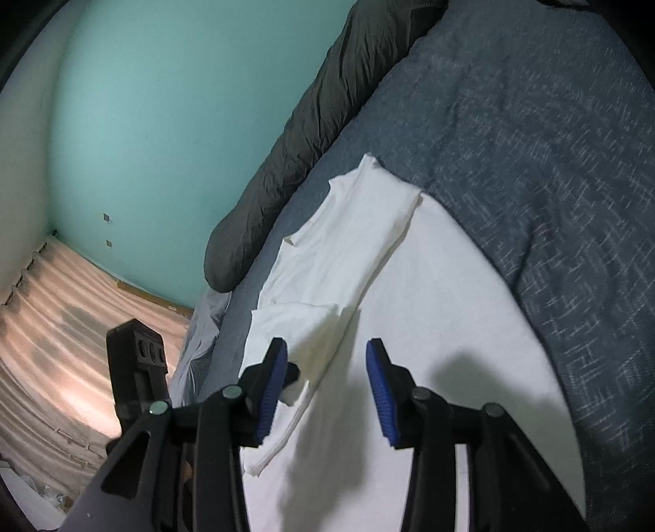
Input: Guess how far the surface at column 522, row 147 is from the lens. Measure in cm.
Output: 13.4 cm
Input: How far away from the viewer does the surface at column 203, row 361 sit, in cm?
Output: 108.0 cm
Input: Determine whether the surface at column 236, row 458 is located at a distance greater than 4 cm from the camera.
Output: Yes
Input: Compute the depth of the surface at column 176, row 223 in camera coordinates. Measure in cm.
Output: 131.4 cm
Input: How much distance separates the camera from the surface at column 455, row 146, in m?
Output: 0.216 m
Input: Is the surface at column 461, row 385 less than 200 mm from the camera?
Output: Yes
